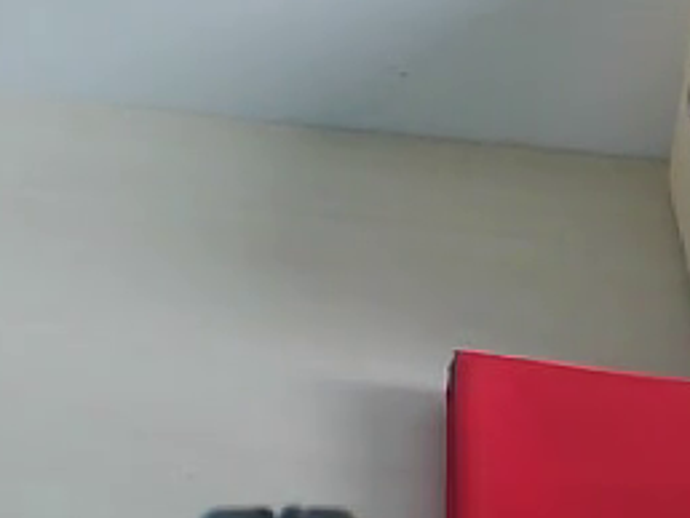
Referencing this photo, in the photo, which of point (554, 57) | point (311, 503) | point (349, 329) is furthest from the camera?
point (554, 57)

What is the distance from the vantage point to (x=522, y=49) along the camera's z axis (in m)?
0.67

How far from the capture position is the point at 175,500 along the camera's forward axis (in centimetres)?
43.1

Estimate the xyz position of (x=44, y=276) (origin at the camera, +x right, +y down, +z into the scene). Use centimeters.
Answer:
(-12.6, 0.7, 54.5)

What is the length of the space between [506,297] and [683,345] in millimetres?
73

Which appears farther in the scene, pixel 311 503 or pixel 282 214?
pixel 282 214

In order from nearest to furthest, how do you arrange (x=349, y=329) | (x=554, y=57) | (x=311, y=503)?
(x=311, y=503), (x=349, y=329), (x=554, y=57)

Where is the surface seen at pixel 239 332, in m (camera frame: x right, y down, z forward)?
(-0.042, 0.029, 0.518)

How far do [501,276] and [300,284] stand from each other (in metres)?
0.09

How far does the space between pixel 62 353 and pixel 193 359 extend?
0.164ft

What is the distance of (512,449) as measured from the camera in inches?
17.39

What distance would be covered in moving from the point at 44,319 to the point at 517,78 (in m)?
0.29

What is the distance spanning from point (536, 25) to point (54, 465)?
13.72 inches

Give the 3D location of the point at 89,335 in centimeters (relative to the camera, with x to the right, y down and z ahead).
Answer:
(-10.0, 3.0, 50.8)

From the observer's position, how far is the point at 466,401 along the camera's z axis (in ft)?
1.51

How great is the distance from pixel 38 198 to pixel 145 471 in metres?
0.20

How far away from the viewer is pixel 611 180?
670 mm

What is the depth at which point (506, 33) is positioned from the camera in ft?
2.18

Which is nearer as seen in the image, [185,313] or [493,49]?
[185,313]

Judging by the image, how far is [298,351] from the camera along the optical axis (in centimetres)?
51.0

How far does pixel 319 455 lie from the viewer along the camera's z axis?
1.495 ft

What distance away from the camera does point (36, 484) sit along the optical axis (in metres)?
0.43

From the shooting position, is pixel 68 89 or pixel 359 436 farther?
pixel 68 89
